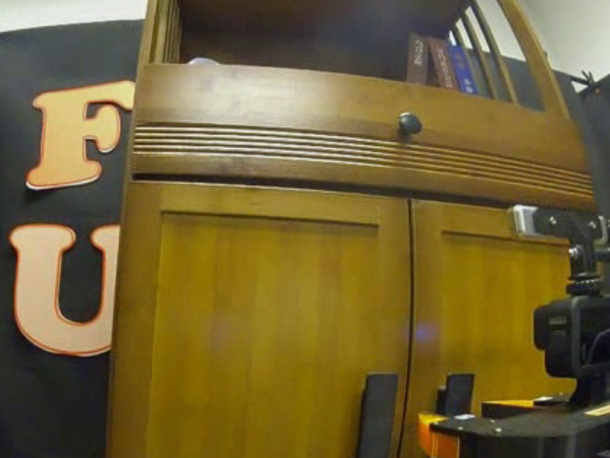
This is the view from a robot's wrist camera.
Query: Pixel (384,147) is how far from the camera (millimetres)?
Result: approx. 503mm
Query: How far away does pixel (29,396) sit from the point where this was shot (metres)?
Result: approx. 0.844m
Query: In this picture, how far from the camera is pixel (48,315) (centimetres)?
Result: approx. 86.6cm
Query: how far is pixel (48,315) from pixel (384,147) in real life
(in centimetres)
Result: approx. 79.5cm
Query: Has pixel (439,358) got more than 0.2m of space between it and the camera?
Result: yes
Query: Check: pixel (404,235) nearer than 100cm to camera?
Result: yes
